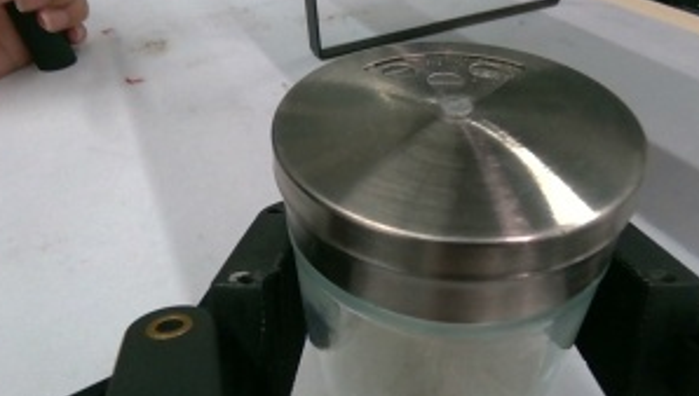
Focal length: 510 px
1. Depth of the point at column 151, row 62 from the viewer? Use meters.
The z-distance from the camera to the point at column 151, row 62 is 0.342 meters.
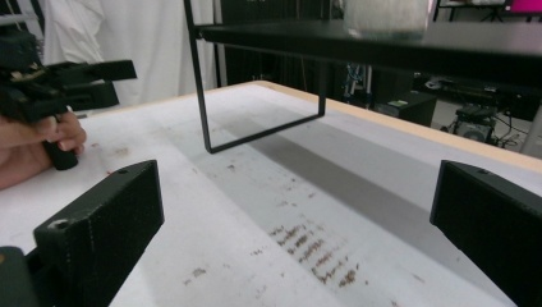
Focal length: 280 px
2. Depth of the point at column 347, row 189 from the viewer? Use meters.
The z-distance from the camera to the point at column 347, row 189 is 0.278 meters.
